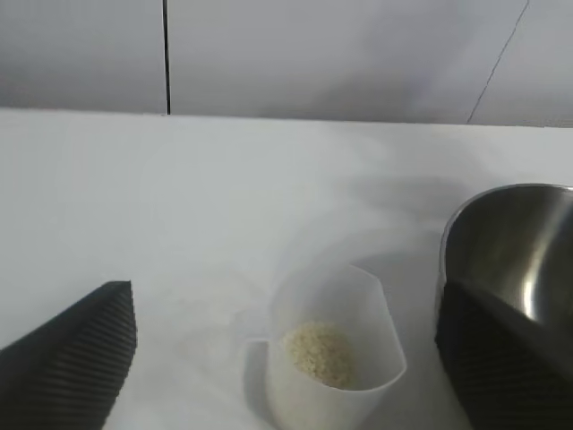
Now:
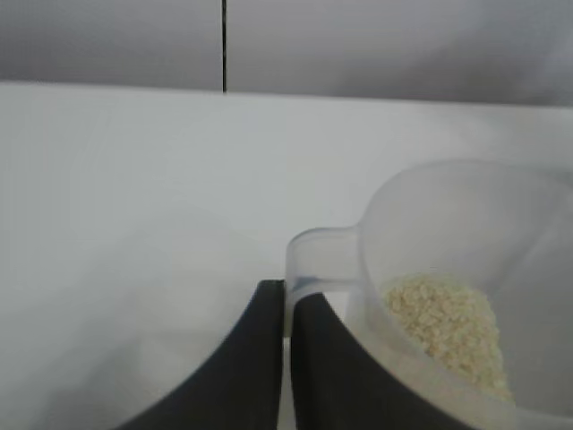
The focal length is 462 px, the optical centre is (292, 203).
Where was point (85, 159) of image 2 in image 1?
[62, 210]
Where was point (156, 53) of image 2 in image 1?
[109, 111]
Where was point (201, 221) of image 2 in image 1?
[160, 251]
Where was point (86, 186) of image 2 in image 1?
[66, 232]
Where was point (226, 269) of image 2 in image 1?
[181, 285]
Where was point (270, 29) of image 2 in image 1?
[205, 86]
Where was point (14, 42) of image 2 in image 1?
out of view
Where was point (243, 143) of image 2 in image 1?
[188, 186]
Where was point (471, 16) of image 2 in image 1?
[364, 68]
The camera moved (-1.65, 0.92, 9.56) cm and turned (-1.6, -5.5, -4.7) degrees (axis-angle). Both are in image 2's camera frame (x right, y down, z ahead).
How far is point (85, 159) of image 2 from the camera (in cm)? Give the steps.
Same point in image 1: (62, 210)
Lens distortion: small
Without the rotation = (62, 210) rotated by (1.6, 5.5, 4.7) degrees = (116, 181)
Disparity in x = 116 - 85 = 31 px
Pixels from centre = 116 - 292 = -176 px
Depth = (focal length × move right - pixels from centre × move ahead) / disparity = (462 × (-1.65) - (-176) × 9.56) / 31 = (-762.3 - (-1682.56)) / 31 = 920.26 / 31 = 29.7 cm
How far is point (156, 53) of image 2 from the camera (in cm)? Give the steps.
Same point in image 1: (109, 111)
Lens distortion: small
Without the rotation = (109, 111) rotated by (1.6, 5.5, 4.7) degrees = (166, 88)
Disparity in y = 88 - 53 = 35 px
Pixels from centre = 88 - 203 = -115 px
Depth = (focal length × move down - pixels from centre × move ahead) / disparity = (462 × 0.92 - (-115) × 9.56) / 35 = (425.04 - (-1099.4)) / 35 = 1524.44 / 35 = 43.6 cm
